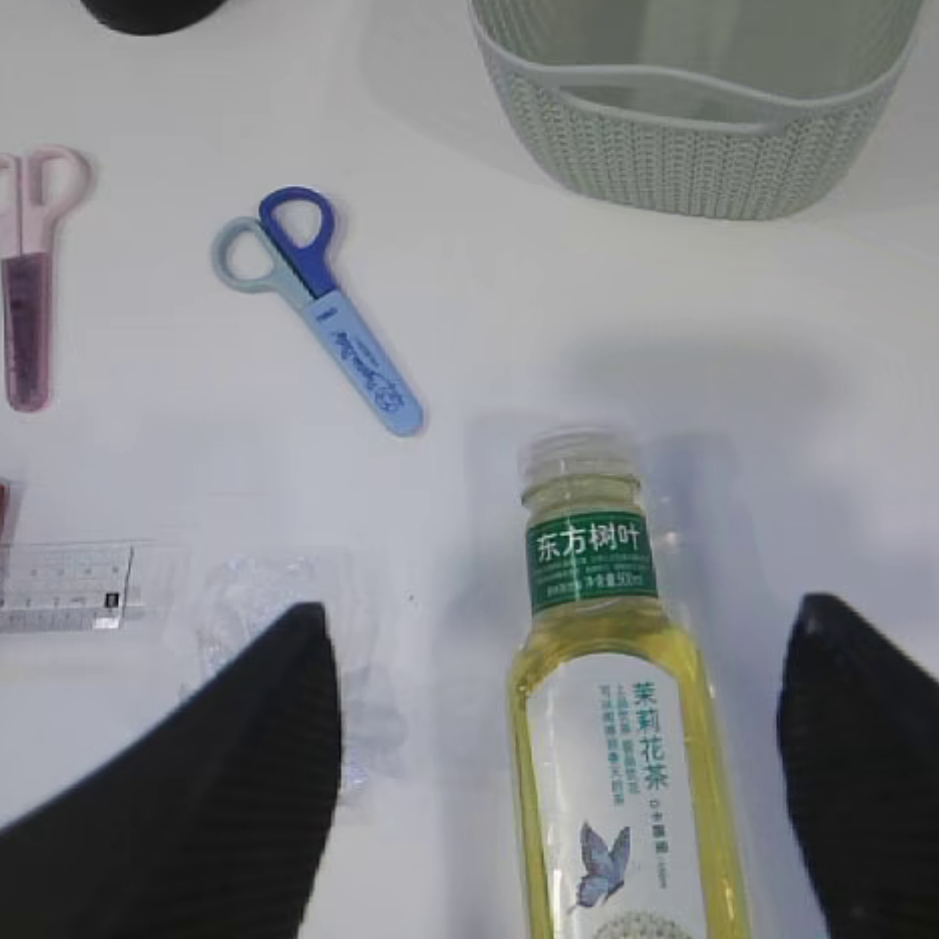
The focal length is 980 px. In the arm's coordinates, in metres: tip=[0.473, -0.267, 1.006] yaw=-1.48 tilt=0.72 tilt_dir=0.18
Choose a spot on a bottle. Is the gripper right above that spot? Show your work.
Bottle: pixel (629, 843)
Going straight down, the gripper lands at: (588, 674)
Gap right in the picture: about 0.010 m
Gap up in the picture: about -0.043 m
Picture right, in the arm's axes = (cos(yaw), sin(yaw)) = (cos(-1.48), sin(-1.48)) = (0.091, -0.996)
Picture up, in the arm's axes = (-sin(yaw), cos(yaw)) = (0.996, 0.091)
Move = gap right * picture right + gap up * picture up = 0.010 * (0.091, -0.996) + (-0.043) * (0.996, 0.091) = (-0.042, -0.014) m
Target = tip + move = (0.473, -0.267) + (-0.042, -0.014) = (0.431, -0.281) m
Length of the move = sqrt((-0.042)^2 + (-0.014)^2) = 0.044 m
Lined up (within 0.02 m)? 0.044 >= 0.02, so no
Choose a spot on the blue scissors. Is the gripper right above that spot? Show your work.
Blue scissors: pixel (303, 277)
Going straight down, the gripper lands at: (588, 674)
Gap right in the picture: about -0.114 m
Gap up in the picture: about 0.159 m
Picture right, in the arm's axes = (cos(yaw), sin(yaw)) = (cos(-1.48), sin(-1.48)) = (0.091, -0.996)
Picture up, in the arm's axes = (-sin(yaw), cos(yaw)) = (0.996, 0.091)
Move = gap right * picture right + gap up * picture up = -0.114 * (0.091, -0.996) + 0.159 * (0.996, 0.091) = (0.148, 0.128) m
Target = tip + move = (0.473, -0.267) + (0.148, 0.128) = (0.621, -0.139) m
Length of the move = sqrt(0.148^2 + 0.128^2) = 0.196 m
Lined up (within 0.02 m)? 0.196 >= 0.02, so no
